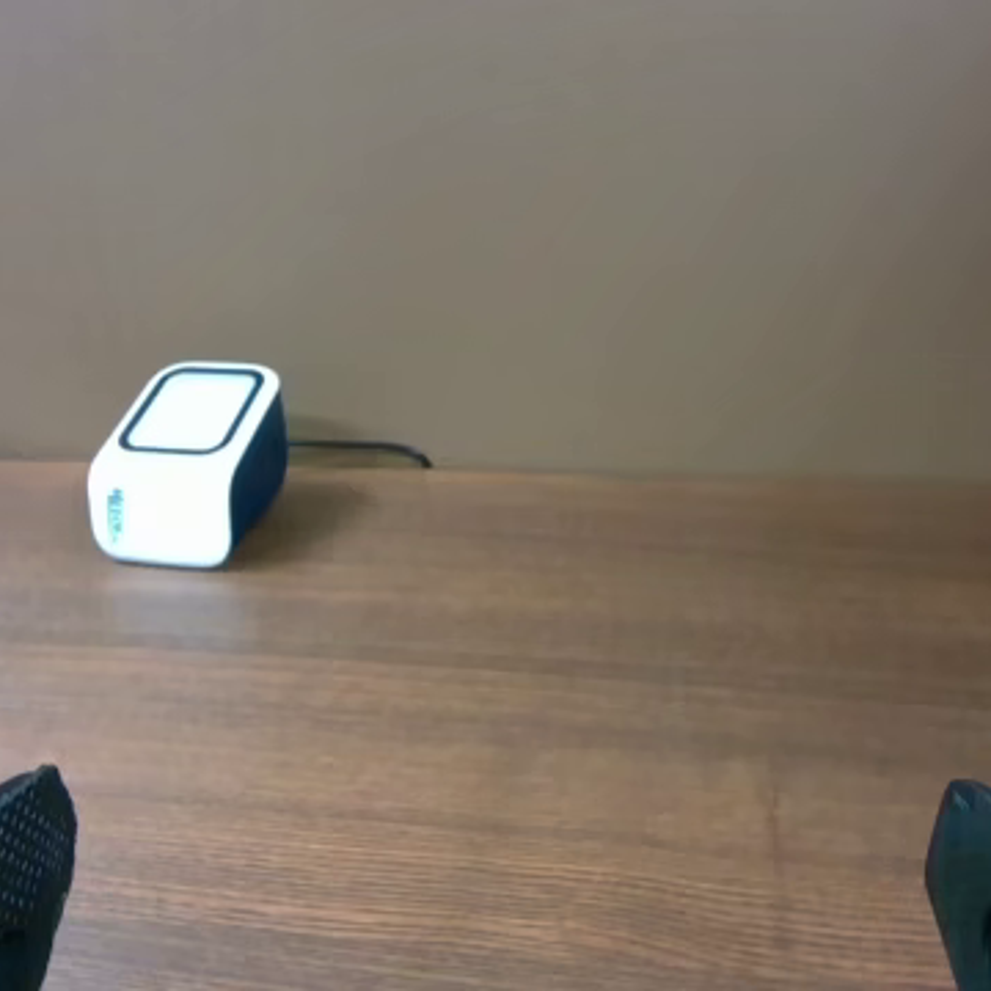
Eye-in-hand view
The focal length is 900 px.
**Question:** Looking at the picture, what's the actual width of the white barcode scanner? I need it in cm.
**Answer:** ~11.0 cm

